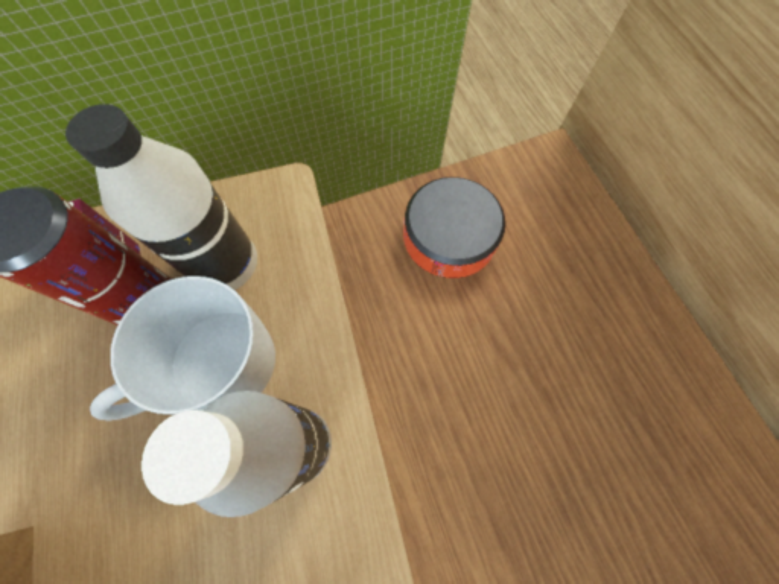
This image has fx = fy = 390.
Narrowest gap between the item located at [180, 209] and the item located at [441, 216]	5.2 inches
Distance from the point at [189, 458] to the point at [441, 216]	9.9 inches
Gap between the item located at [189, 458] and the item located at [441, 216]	5.8 inches
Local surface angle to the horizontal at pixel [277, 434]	67°
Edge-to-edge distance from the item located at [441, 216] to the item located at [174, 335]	5.3 inches
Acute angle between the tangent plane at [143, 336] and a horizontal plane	87°
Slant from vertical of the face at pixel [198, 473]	90°
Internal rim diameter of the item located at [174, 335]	3.4 inches
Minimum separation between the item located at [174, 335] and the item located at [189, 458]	0.6 inches
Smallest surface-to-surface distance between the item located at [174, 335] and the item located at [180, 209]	0.6 inches
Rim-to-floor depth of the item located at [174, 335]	2.6 inches
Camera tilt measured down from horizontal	70°
